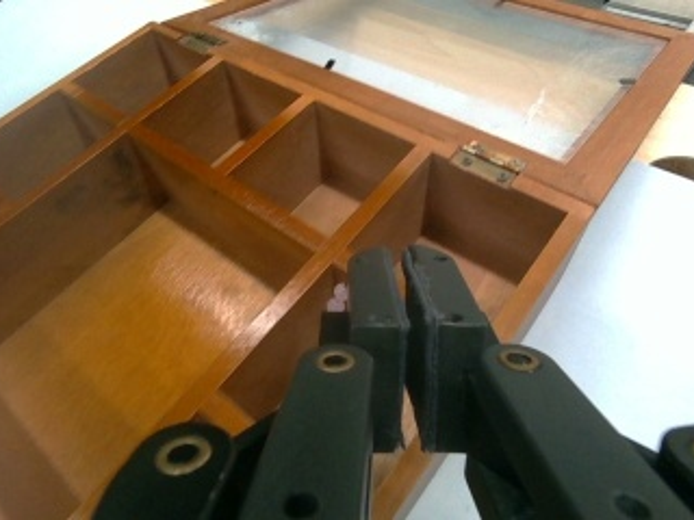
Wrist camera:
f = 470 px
Q: Estimate how far the point at (168,191) lies from the box at (558,232) in the physical scene. (Unit: cm) Roughly is fine.
A: 19 cm
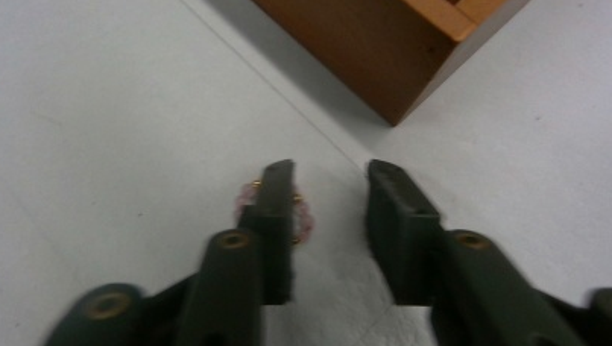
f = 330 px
Q: Estimate how far the point at (425,331) lies from the wooden box at (404,40) in the physical scene. (Unit: cm) Roughly is fine.
A: 9 cm
